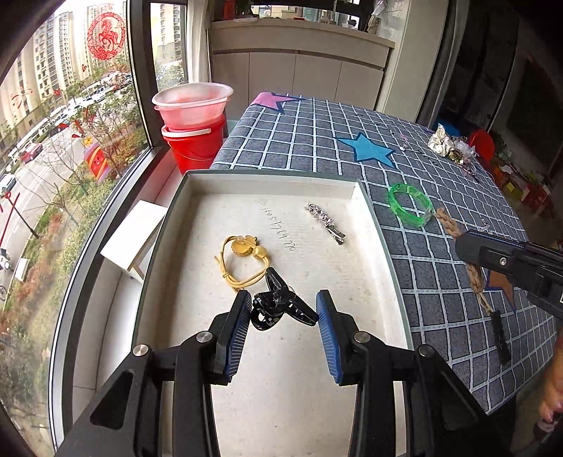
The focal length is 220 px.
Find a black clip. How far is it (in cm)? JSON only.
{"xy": [270, 305], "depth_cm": 11.3}
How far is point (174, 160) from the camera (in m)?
1.125
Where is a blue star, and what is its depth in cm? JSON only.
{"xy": [364, 149], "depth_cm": 36.3}
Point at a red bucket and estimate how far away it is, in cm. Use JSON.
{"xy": [196, 148], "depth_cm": 89.7}
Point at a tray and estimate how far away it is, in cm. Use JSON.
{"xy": [282, 405], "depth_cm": 12.9}
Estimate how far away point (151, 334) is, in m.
0.136
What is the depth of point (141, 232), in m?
0.654
